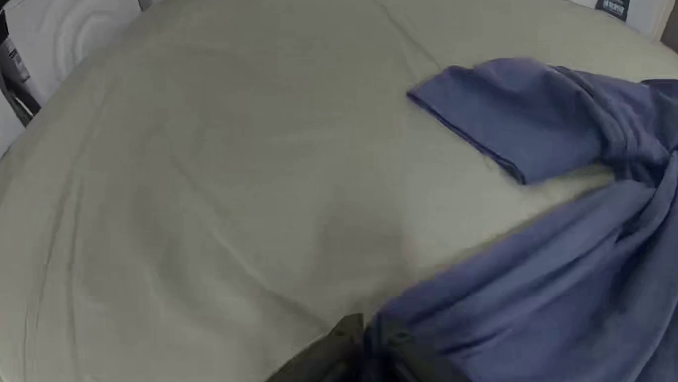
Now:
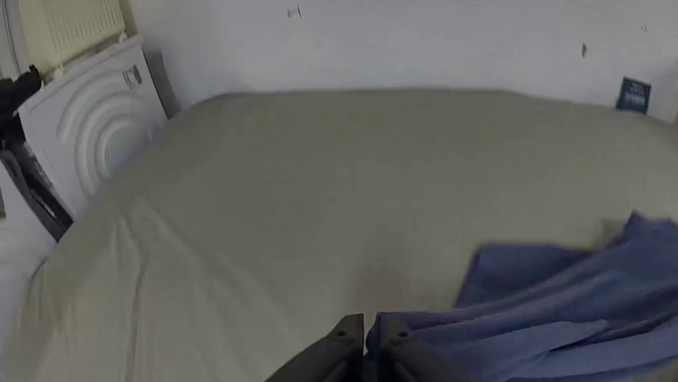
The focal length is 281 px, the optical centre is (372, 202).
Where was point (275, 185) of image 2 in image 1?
[253, 8]
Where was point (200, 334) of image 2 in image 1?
[160, 96]
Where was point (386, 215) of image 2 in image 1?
[360, 10]
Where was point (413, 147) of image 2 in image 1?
out of view
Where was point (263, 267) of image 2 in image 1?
[235, 43]
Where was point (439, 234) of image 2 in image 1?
[412, 19]
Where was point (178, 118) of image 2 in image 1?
[150, 10]
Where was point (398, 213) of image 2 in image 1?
[372, 10]
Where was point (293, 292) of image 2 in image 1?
[264, 49]
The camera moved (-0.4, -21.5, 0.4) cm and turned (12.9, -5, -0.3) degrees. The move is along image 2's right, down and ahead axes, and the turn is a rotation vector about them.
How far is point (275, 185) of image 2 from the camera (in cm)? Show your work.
In image 1: (253, 8)
Lens distortion: too large to triangulate
Depth by eye ≈ 46.9 cm
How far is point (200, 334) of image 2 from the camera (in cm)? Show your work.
In image 1: (160, 96)
Lens distortion: too large to triangulate
Depth by eye ≈ 27.0 cm
